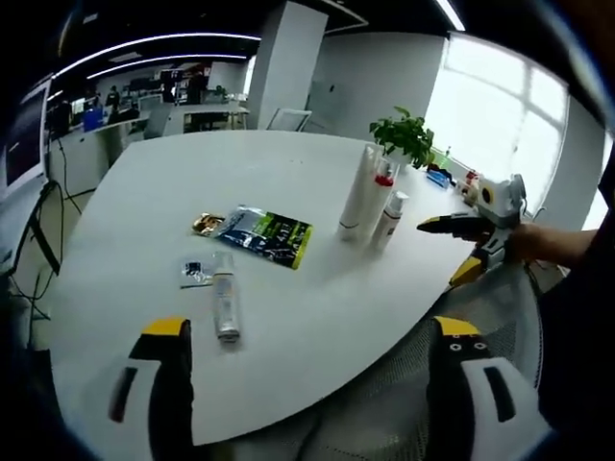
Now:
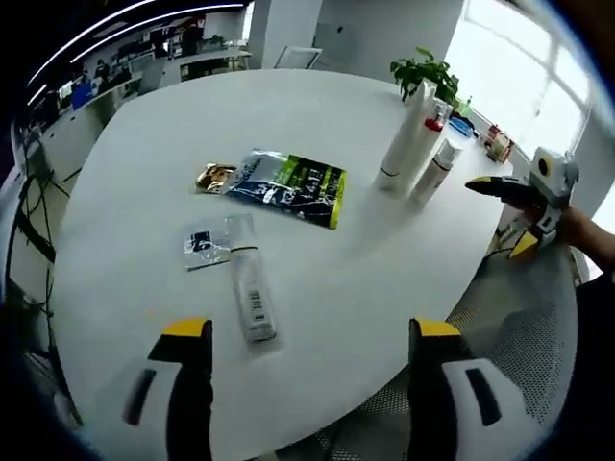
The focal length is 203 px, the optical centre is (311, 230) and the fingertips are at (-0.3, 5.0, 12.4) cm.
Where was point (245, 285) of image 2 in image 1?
[221, 298]
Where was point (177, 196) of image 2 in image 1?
[175, 236]
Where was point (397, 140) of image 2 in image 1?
[351, 197]
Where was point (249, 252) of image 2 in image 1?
[227, 277]
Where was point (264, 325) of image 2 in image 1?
[232, 327]
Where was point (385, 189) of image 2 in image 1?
[346, 240]
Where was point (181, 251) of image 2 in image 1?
[175, 274]
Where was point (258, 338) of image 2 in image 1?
[226, 335]
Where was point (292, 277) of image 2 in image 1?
[259, 300]
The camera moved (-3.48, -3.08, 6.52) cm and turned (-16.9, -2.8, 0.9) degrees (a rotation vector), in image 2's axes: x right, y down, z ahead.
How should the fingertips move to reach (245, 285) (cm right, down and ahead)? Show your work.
In image 1: (221, 298)
Lens distortion: too large to triangulate
Depth by eye ≈ 16.0 cm
Right of the camera ≈ -5.6 cm
Down from the camera ≈ 4.7 cm
Offset = (right, down, depth) - fingertips = (-5.6, 4.7, 16.0) - (-0.3, 5.0, 12.4) = (-5.3, -0.3, 3.6) cm
Between the fingers? no
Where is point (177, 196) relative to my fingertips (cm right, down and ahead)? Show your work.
In image 1: (175, 236)
Lens distortion: too large to triangulate
Depth by eye ≈ 23.6 cm
Right of the camera ≈ -18.7 cm
Down from the camera ≈ -4.7 cm
Offset = (right, down, depth) - fingertips = (-18.7, -4.7, 23.6) - (-0.3, 5.0, 12.4) = (-18.4, -9.7, 11.2) cm
Between the fingers? no
